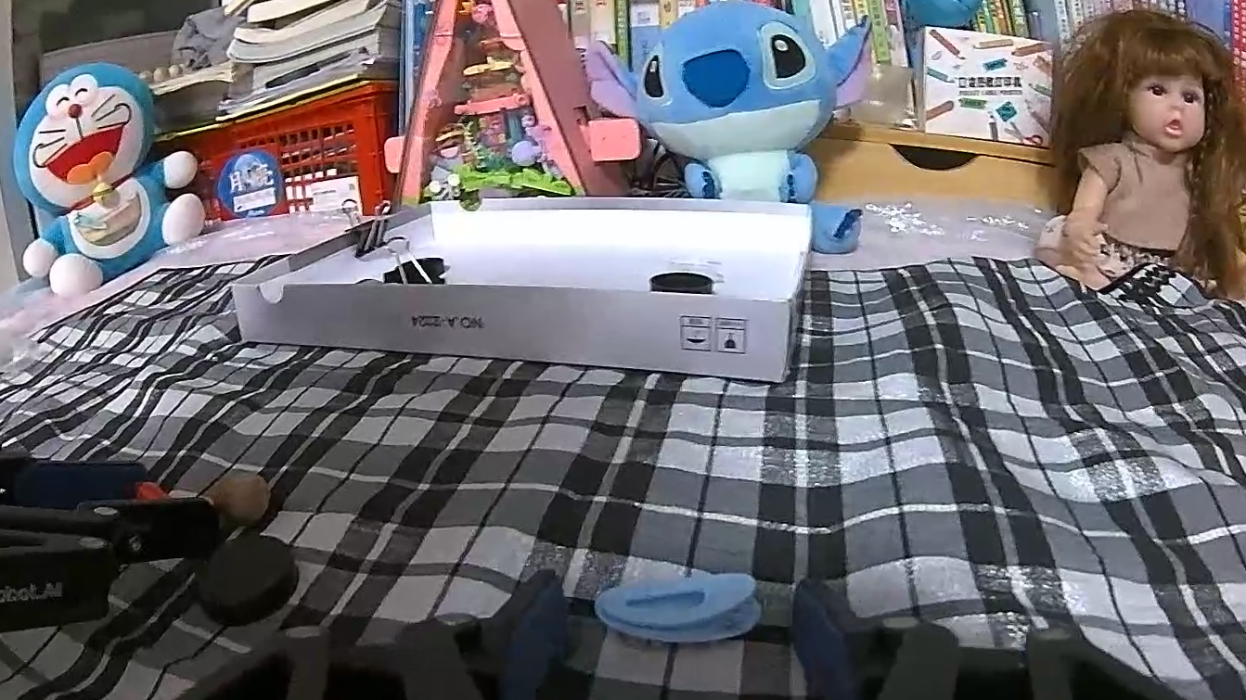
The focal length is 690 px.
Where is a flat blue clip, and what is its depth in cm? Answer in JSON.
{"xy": [676, 606], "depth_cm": 16.2}
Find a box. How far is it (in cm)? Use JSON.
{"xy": [525, 324], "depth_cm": 28.9}
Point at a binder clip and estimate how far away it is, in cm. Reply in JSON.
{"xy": [372, 233], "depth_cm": 43.6}
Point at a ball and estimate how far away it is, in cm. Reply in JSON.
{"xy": [240, 497], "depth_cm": 19.1}
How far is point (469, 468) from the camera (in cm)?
22.3
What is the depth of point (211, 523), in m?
0.18
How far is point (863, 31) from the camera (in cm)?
47.2
